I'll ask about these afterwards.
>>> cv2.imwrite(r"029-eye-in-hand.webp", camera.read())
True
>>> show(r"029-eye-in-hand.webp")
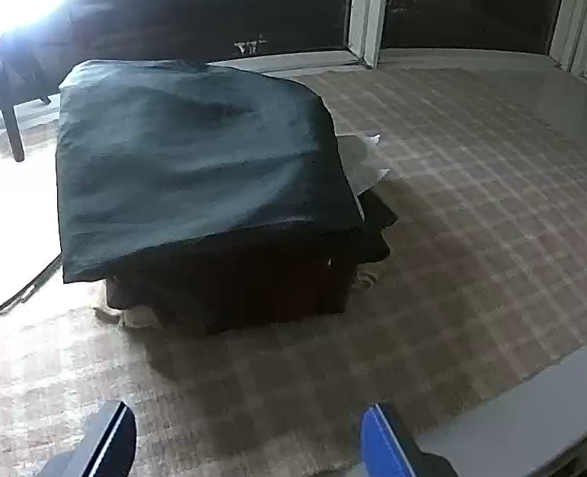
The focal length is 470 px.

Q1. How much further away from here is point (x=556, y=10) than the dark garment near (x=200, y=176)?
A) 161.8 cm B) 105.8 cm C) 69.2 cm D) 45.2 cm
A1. C)

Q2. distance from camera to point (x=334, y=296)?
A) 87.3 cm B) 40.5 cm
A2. B)

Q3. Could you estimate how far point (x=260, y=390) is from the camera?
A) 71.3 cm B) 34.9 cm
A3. B)

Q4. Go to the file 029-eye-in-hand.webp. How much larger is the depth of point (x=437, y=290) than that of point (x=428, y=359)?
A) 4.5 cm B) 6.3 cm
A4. B)

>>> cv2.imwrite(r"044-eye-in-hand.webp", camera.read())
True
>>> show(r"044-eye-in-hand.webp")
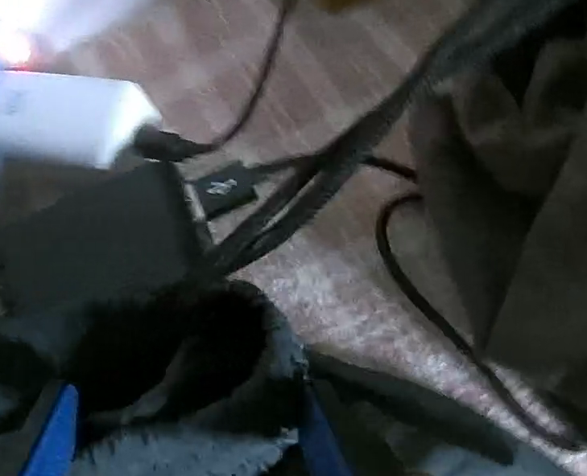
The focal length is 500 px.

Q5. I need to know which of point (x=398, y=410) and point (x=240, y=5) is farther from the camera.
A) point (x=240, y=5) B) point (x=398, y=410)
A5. A)

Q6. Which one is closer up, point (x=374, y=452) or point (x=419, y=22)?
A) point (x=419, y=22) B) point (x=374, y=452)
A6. B)

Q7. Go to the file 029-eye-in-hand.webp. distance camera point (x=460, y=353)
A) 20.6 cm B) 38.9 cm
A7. B)

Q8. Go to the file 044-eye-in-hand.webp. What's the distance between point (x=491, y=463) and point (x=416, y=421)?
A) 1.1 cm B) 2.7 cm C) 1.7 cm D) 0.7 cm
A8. B)

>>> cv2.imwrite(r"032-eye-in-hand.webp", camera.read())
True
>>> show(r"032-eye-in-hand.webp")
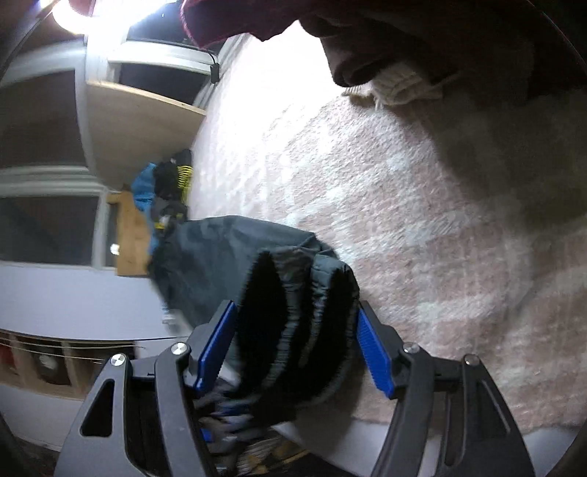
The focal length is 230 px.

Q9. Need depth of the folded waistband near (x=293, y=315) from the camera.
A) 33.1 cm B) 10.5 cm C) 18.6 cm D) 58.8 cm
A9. B)

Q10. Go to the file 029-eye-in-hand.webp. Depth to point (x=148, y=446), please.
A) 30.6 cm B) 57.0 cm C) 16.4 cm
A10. A)

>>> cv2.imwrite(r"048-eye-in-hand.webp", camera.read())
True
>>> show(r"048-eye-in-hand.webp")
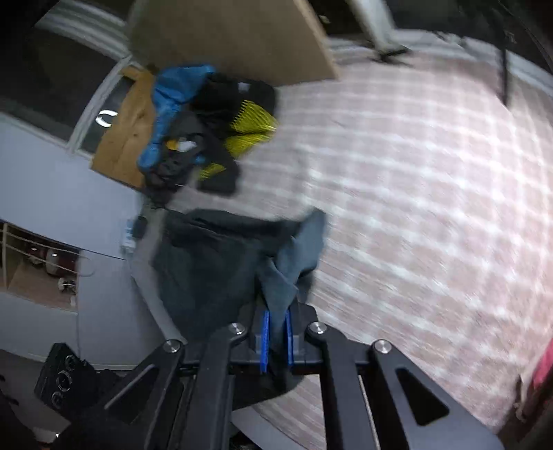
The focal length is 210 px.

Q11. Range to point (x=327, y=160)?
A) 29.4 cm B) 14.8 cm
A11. A)

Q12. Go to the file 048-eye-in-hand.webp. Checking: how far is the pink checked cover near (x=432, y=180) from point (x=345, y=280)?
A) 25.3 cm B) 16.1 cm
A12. B)

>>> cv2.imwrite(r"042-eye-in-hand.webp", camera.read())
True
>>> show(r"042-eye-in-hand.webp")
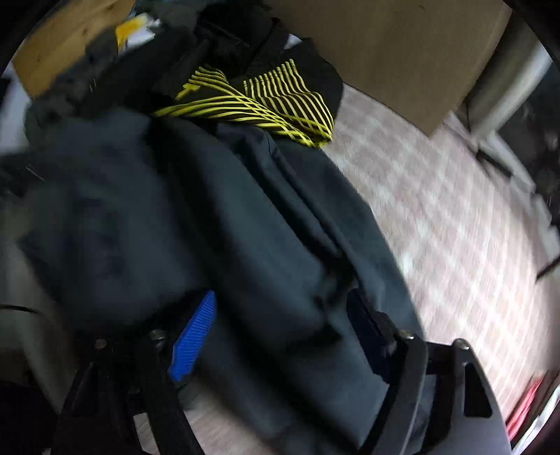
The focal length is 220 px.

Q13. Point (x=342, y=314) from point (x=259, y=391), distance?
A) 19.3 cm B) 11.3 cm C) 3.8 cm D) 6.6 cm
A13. D)

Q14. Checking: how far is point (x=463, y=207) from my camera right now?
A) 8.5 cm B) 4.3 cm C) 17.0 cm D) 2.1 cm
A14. C)

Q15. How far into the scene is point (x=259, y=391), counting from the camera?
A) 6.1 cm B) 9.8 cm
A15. B)

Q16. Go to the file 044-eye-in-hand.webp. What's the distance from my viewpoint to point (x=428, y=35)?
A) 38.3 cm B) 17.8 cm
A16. B)

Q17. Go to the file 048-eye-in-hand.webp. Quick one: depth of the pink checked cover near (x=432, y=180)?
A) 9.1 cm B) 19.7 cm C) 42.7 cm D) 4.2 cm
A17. B)

